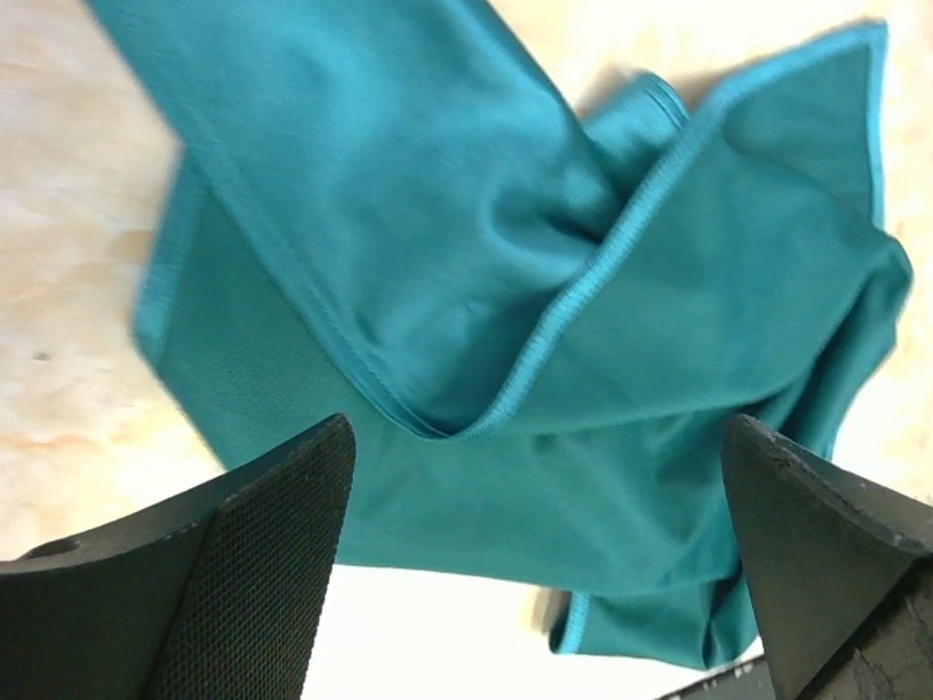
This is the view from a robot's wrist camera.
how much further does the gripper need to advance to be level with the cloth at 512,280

~7.0 centimetres

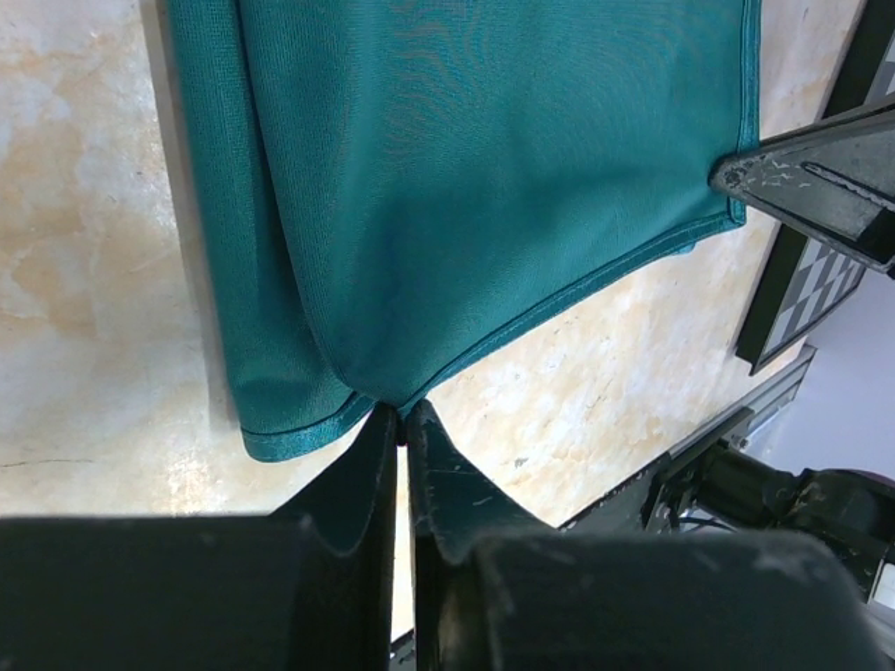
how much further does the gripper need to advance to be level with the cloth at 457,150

~7.1 centimetres

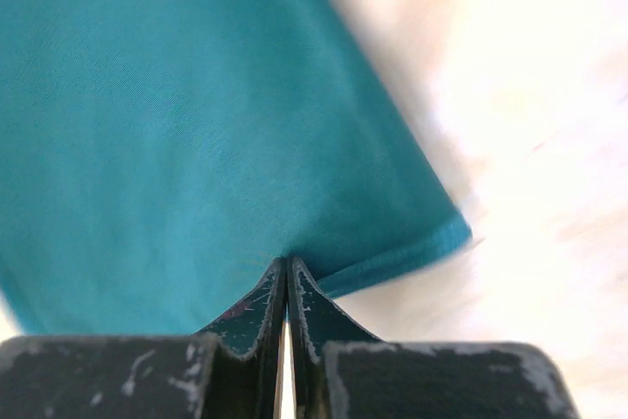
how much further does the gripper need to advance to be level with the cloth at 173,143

~4.0 centimetres

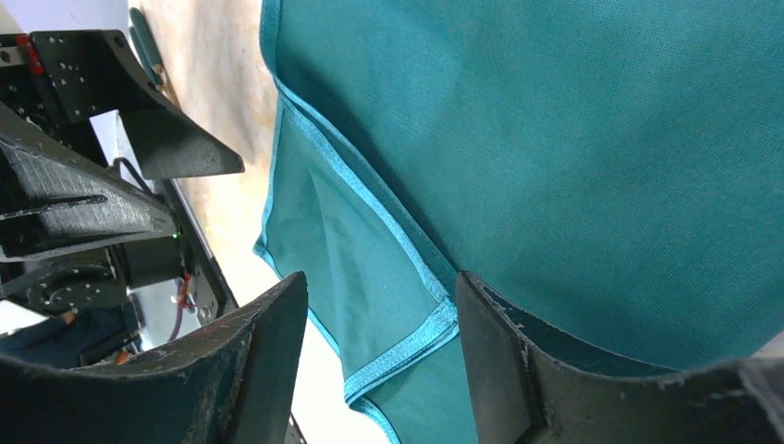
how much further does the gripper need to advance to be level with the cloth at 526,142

~2.7 centimetres

